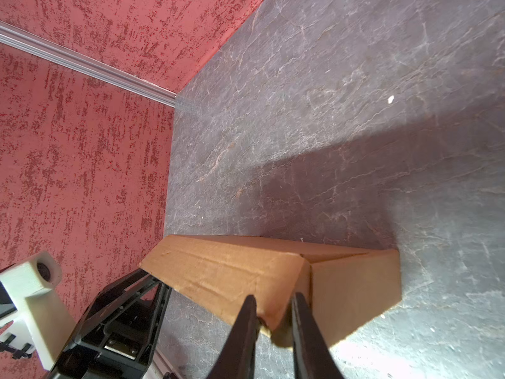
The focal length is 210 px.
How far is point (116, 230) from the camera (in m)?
0.63
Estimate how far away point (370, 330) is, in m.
0.21
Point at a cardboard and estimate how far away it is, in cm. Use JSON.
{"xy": [217, 269], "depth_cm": 14.3}
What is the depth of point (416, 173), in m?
0.20
